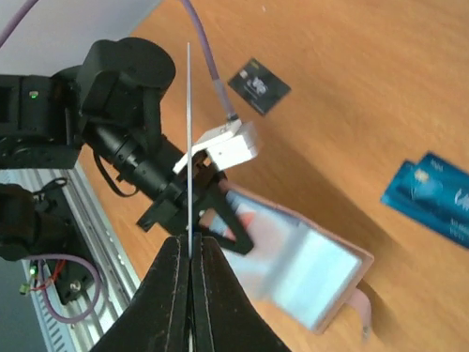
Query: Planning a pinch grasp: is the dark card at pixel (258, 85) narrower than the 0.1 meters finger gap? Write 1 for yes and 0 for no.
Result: 1
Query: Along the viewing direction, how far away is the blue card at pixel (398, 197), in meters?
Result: 0.375 meters.
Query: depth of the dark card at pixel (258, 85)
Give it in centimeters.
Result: 51.3 centimeters.
